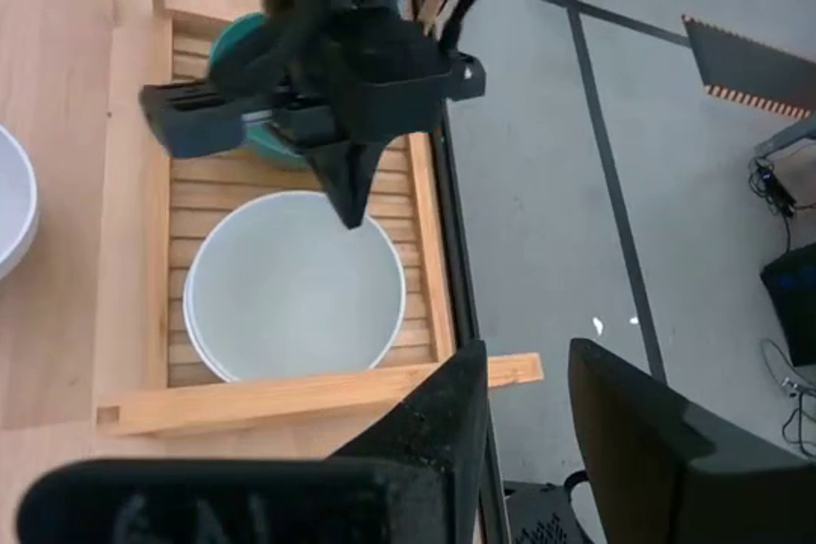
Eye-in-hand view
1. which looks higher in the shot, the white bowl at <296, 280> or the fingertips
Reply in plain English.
The white bowl at <296, 280> is higher in the shot.
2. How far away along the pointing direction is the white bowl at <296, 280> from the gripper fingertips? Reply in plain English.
0.283 meters more.
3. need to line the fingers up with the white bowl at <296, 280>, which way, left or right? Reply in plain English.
Left, judging by the image.
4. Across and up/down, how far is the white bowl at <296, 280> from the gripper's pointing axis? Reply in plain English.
The gripper should go 0.162 meters to the left and 0.091 meters down.
